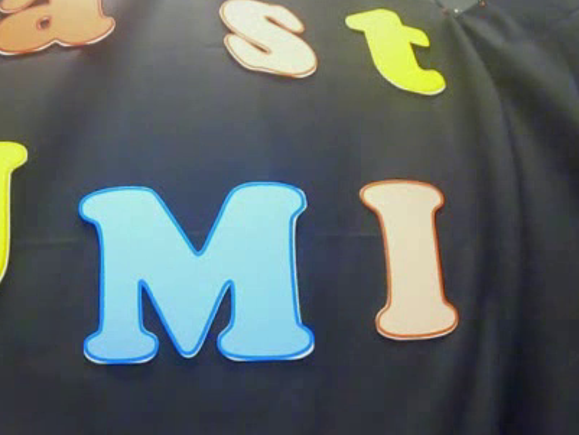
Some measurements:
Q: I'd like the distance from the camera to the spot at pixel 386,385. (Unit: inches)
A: around 31.2 in
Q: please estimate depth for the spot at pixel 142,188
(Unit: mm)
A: around 744 mm
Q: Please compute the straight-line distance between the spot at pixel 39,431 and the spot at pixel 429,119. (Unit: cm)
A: around 102.8 cm
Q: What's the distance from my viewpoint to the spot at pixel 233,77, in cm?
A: around 86.8 cm
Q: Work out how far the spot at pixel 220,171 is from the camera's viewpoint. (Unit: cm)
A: around 79.8 cm
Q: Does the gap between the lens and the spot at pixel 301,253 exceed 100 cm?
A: no
